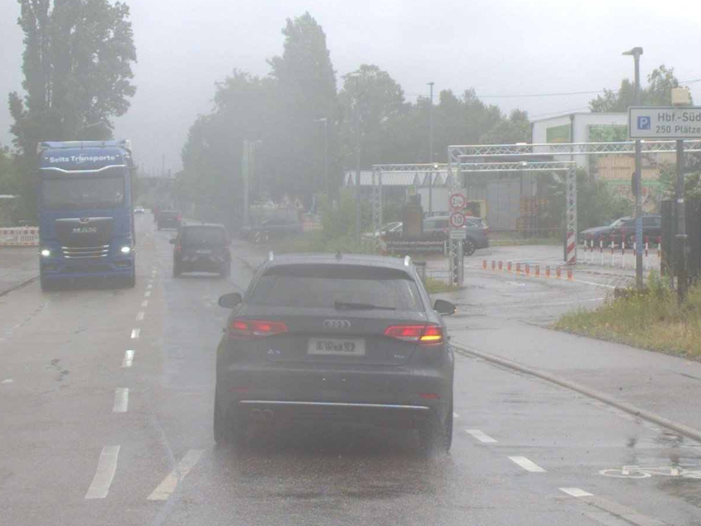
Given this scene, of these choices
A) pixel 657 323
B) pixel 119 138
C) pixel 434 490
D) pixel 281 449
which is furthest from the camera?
pixel 119 138

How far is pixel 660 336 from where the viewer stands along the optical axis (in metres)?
27.6

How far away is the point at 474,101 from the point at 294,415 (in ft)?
57.8

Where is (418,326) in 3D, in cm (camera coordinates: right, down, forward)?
(47, 43, 1376)

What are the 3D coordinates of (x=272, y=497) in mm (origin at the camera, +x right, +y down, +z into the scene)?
(-448, 1334, 11515)

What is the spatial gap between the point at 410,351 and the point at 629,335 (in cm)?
1509

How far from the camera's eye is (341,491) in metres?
12.0

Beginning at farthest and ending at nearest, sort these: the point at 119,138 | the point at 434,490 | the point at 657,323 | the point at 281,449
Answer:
the point at 119,138 → the point at 657,323 → the point at 281,449 → the point at 434,490

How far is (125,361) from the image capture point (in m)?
23.8

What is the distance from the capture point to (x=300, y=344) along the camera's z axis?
1376 centimetres

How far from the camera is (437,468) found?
1359 centimetres

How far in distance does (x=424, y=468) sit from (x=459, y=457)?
331mm

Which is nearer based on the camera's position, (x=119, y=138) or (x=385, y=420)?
(x=385, y=420)

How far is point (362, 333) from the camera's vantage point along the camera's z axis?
13.7 m

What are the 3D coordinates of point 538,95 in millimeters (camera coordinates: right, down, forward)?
(2876, -2543, 30771)

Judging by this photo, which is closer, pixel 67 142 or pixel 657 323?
pixel 657 323

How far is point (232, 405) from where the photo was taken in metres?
13.8

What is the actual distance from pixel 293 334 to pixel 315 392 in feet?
1.42

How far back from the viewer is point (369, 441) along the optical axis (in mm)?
13763

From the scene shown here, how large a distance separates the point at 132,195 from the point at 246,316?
40.2 meters

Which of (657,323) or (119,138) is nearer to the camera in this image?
(657,323)

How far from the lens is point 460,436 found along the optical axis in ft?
45.1

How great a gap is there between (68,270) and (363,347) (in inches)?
1595
